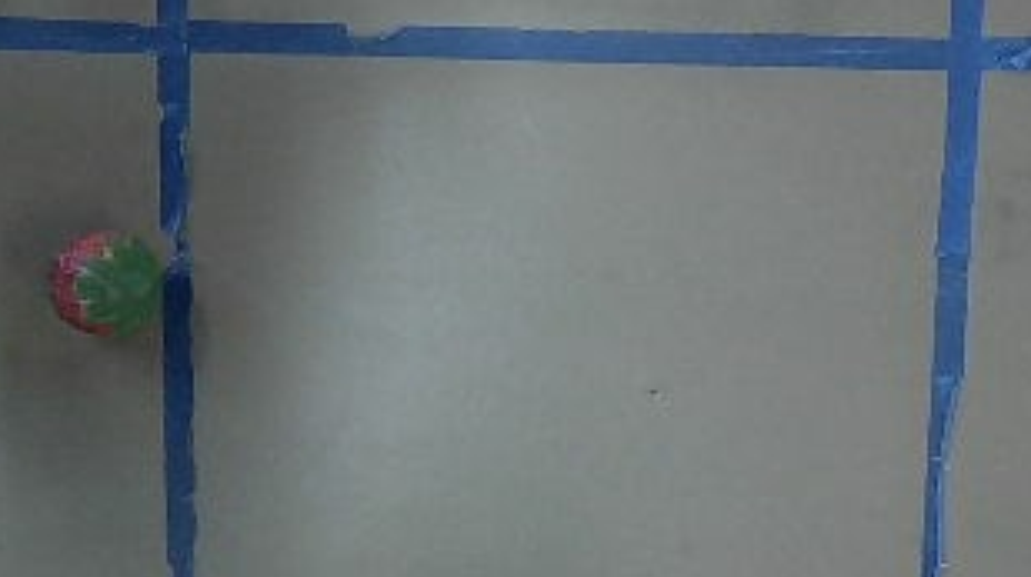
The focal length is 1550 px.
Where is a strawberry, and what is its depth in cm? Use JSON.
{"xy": [108, 275], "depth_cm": 45.8}
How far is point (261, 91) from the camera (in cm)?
47.8
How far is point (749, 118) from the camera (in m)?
0.47
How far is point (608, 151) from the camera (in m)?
0.48
